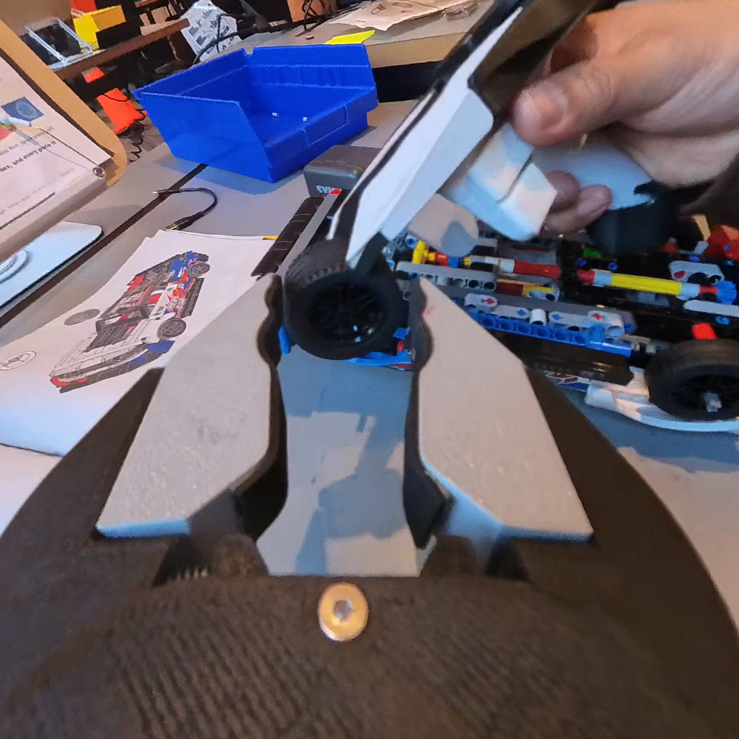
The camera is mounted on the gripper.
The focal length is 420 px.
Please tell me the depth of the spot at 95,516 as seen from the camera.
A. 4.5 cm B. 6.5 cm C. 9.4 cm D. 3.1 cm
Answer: B
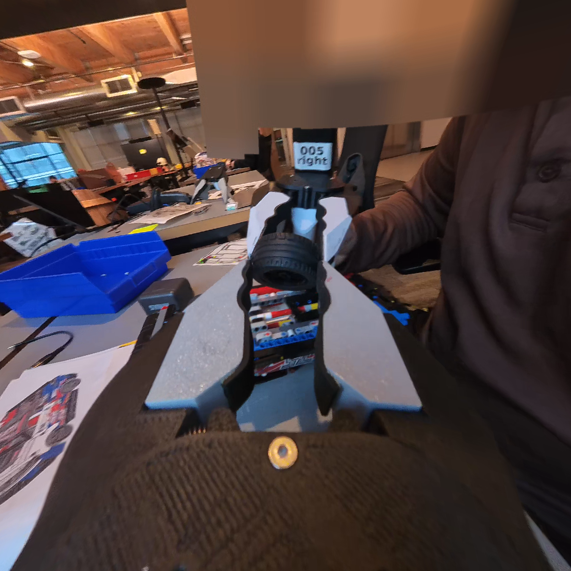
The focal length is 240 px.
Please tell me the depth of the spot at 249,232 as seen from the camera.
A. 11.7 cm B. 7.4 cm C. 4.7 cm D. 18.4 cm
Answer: D
